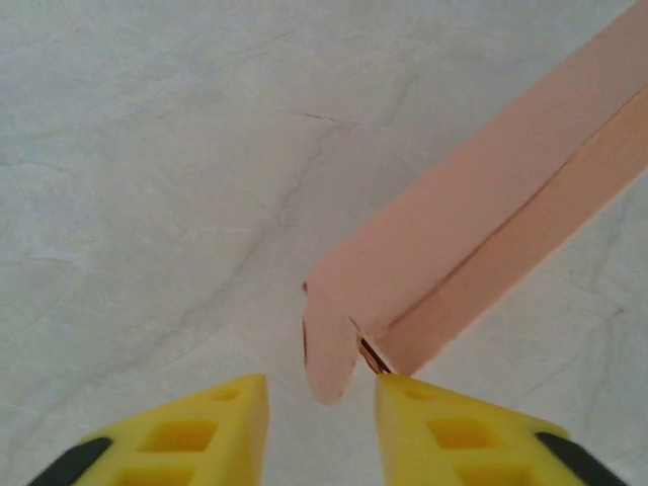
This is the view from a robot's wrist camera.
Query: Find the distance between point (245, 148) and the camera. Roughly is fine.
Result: roughly 232 millimeters
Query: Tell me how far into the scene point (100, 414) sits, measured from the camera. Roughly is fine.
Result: roughly 206 millimeters
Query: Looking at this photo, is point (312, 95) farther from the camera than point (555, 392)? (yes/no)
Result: yes
